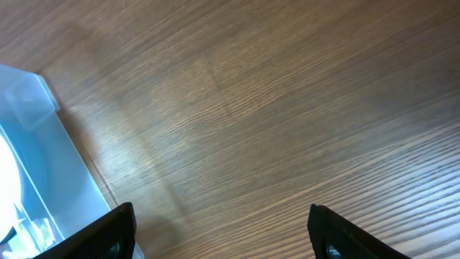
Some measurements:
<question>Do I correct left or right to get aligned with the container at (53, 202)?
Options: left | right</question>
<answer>left</answer>
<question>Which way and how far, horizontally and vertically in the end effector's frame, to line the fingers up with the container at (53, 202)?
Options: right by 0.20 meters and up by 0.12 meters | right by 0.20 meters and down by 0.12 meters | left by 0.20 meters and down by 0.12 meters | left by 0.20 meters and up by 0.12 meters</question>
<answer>left by 0.20 meters and down by 0.12 meters</answer>
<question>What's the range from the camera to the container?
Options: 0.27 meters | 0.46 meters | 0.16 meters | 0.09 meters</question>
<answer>0.27 meters</answer>
